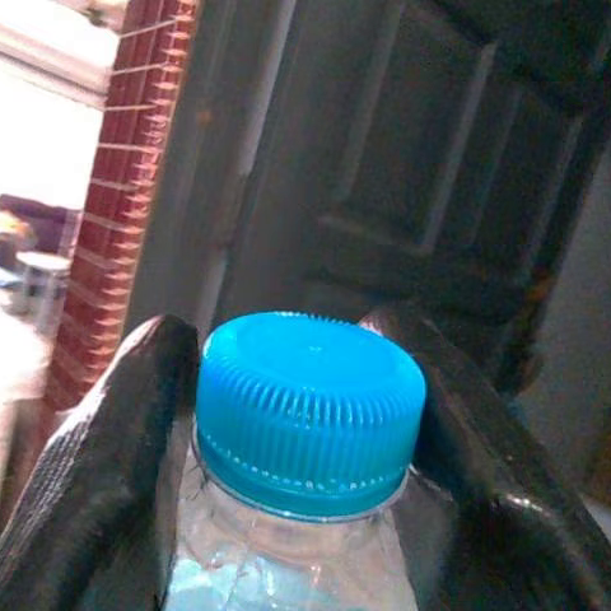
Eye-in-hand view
How wide is the blue cap near (311, 401) where the fingers would close on it?
2.9 cm
